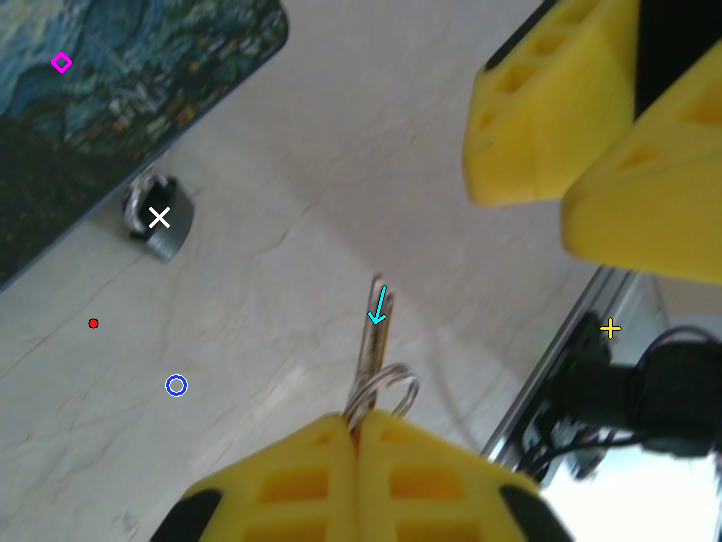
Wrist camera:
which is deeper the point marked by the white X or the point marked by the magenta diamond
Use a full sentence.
Depth comparison of the point marked by the white X and the point marked by the magenta diamond: the farther is the point marked by the white X.
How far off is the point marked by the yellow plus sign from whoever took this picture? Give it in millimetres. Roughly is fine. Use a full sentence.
The photo places the point marked by the yellow plus sign at a depth of 536 millimetres.
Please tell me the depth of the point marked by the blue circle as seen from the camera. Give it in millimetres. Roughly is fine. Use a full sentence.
The point marked by the blue circle sits 215 millimetres from the camera.
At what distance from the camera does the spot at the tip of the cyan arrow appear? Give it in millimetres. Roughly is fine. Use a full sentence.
From where the picture was taken, the spot at the tip of the cyan arrow is about 94 millimetres away.
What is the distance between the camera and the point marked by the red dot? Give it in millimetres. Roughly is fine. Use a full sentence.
The point marked by the red dot is at a depth of 194 millimetres.
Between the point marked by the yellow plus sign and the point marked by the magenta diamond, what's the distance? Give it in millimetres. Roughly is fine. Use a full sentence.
The distance from the point marked by the yellow plus sign to the point marked by the magenta diamond is 584 millimetres.
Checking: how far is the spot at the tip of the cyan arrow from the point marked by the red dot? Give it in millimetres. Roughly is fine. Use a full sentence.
A straight line from the spot at the tip of the cyan arrow to the point marked by the red dot would be 157 millimetres long.
